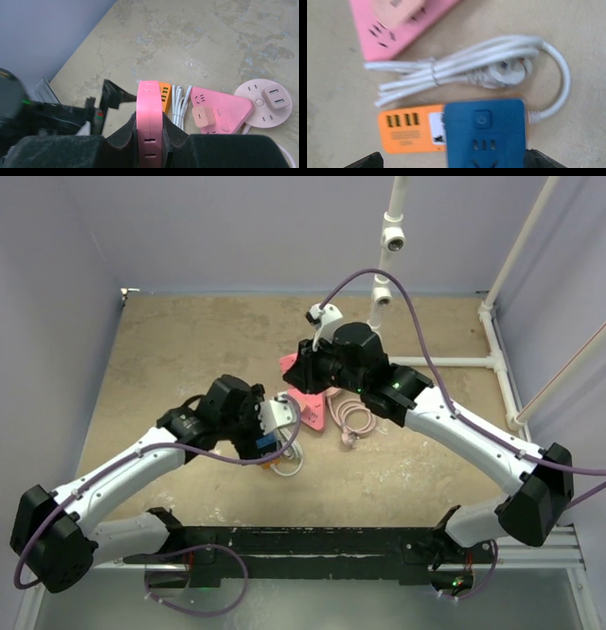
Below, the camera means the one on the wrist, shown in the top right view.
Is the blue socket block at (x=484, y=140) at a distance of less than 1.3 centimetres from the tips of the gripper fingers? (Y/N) N
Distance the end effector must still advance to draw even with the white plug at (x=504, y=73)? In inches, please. 3.4 inches
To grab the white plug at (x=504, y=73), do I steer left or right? right
